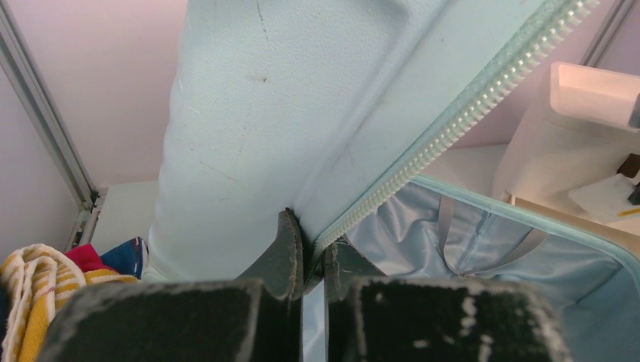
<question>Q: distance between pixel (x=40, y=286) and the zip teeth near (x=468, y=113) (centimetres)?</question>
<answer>38.1</answer>
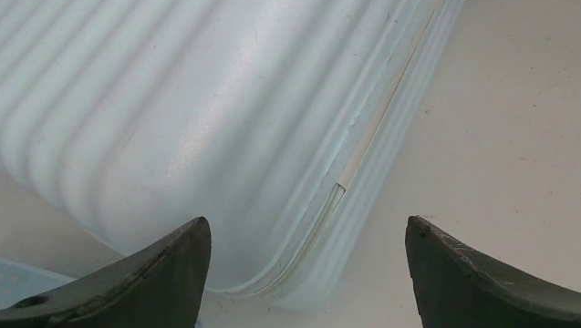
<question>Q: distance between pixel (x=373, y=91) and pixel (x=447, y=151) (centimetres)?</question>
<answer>18.1</answer>
